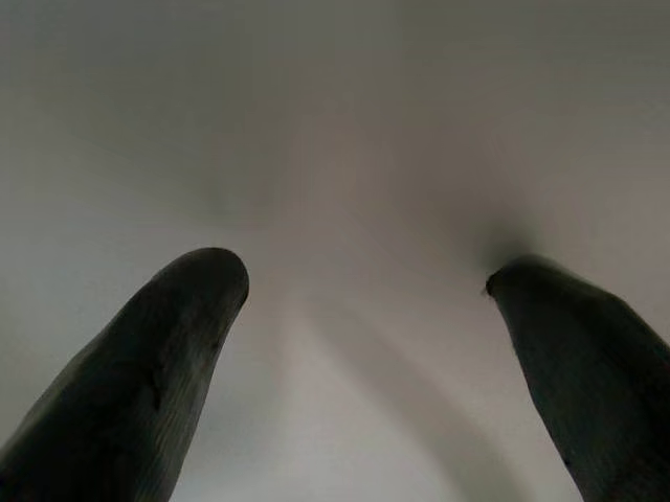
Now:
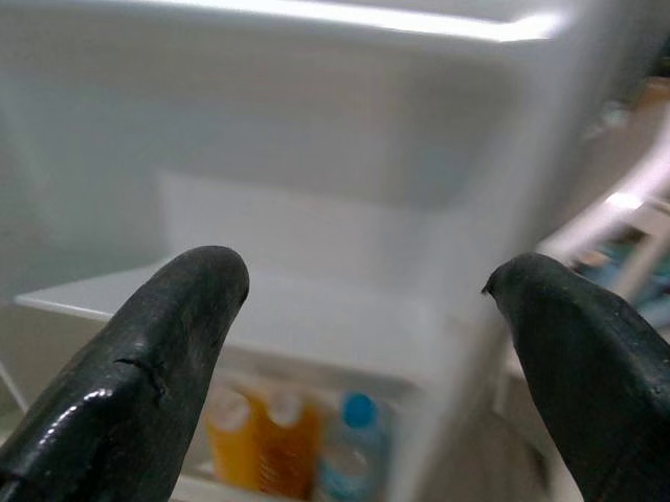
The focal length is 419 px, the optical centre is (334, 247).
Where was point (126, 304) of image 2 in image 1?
on the gripper
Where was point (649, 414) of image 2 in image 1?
on the gripper
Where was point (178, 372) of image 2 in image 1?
on the gripper
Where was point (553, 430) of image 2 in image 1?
on the gripper
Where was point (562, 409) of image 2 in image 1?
on the gripper
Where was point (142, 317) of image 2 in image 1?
on the gripper
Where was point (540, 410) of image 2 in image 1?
on the gripper
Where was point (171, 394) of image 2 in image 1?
on the gripper
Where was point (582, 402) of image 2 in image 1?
on the gripper
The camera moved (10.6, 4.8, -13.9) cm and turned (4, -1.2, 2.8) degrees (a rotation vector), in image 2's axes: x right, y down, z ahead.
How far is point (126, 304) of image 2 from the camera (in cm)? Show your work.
In image 1: it moves with the camera, so can't triangulate
Estimated depth ~ 7.3 cm
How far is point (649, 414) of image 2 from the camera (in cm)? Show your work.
In image 1: it moves with the camera, so can't triangulate
Estimated depth ~ 5.7 cm
